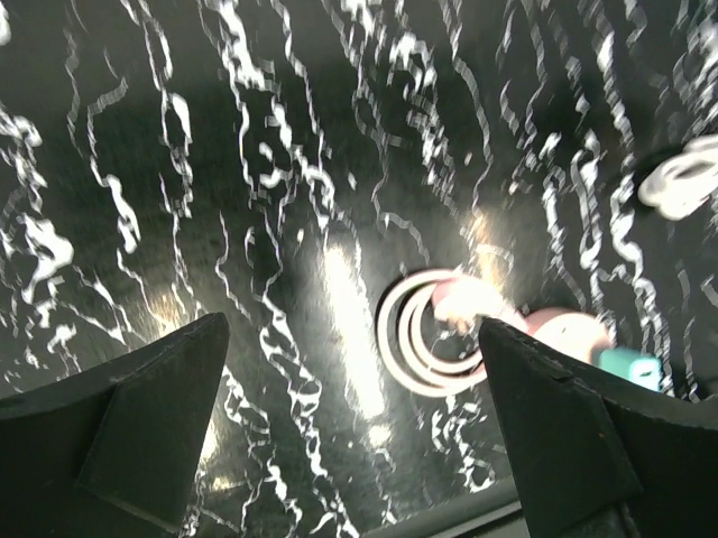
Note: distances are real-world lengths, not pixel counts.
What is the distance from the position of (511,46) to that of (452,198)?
5.57 inches

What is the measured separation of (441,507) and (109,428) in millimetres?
374

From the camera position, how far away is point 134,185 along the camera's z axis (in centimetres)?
30.9

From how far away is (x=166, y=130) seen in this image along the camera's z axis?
12.25 inches

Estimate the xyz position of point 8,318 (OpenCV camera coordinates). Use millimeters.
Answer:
(-241, 31, 295)

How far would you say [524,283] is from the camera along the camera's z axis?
0.388 meters

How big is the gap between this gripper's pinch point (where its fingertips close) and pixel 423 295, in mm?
211

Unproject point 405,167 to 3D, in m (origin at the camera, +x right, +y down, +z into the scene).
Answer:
(0.036, -0.086, 0.355)

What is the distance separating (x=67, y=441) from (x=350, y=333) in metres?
0.289

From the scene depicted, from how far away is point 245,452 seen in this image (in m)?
0.339

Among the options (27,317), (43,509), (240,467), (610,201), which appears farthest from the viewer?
(610,201)

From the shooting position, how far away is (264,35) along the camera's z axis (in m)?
0.323

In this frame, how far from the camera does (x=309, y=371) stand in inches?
13.65

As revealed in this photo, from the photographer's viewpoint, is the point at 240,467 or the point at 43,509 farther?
the point at 240,467

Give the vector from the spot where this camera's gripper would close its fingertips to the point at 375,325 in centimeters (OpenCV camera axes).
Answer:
(1.4, 2.3, 20.8)

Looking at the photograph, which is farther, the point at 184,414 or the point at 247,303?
the point at 247,303

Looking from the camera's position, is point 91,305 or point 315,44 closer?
point 91,305

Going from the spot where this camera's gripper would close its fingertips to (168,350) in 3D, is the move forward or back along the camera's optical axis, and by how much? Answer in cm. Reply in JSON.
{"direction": "back", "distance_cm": 4.3}

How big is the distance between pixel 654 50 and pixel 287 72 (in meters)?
0.344

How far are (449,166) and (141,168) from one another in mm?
236

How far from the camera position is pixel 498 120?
372mm

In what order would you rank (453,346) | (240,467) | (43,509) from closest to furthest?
1. (43,509)
2. (240,467)
3. (453,346)

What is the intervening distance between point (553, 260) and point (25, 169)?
16.43 inches

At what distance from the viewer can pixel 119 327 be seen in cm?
31.2

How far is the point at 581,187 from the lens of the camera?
396 millimetres

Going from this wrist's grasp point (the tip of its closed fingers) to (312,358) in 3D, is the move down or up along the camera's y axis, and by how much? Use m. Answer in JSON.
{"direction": "down", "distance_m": 0.048}

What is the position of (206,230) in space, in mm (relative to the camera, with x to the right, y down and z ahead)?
(-113, -32, 322)
